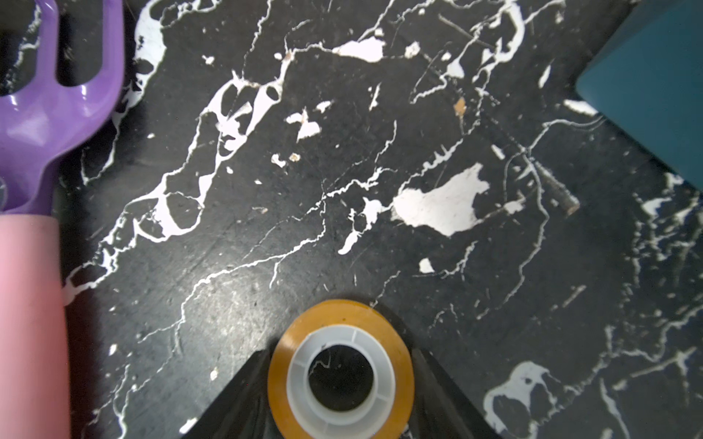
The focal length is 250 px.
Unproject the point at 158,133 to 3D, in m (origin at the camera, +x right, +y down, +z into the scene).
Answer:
(-0.081, -0.037, 0.109)

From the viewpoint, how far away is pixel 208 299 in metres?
0.101

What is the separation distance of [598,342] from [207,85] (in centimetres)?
19.2

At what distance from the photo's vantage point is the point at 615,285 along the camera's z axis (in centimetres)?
9.9

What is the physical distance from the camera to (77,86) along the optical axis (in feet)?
0.368

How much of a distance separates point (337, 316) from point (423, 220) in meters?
0.050

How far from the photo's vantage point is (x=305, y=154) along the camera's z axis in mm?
107

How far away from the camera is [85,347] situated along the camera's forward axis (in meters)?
0.101

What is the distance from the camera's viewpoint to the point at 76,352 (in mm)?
101

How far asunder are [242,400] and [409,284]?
0.223 ft

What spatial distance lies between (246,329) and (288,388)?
0.091 ft

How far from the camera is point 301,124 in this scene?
10.8cm

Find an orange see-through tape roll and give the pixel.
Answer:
(342,314)

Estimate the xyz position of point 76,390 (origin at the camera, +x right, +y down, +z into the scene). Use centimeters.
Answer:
(-10.7, 6.3, 9.9)

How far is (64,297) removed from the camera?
103 millimetres
